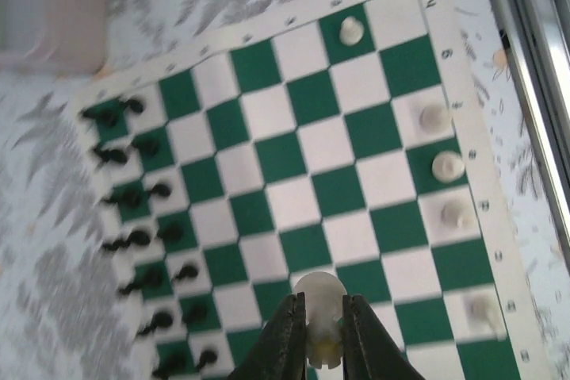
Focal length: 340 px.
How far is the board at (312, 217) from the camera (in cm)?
28.9
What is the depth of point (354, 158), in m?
0.260
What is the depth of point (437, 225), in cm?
25.0
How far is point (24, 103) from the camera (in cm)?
32.7
